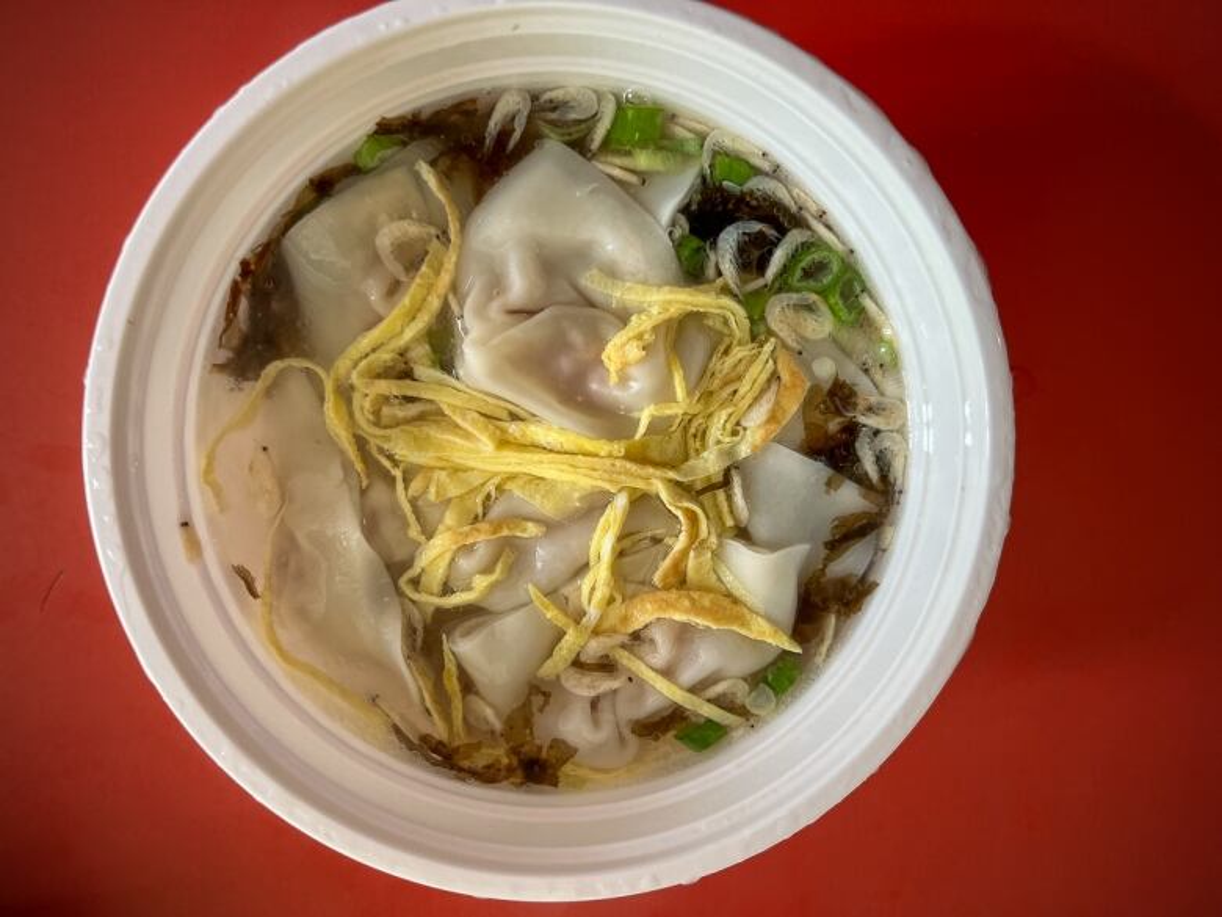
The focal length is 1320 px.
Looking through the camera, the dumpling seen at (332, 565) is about 8.6 inches away.
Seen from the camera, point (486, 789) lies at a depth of 8.3 inches.
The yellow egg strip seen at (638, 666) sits 8.6 inches from the camera.
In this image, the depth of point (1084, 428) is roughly 9.6 inches.
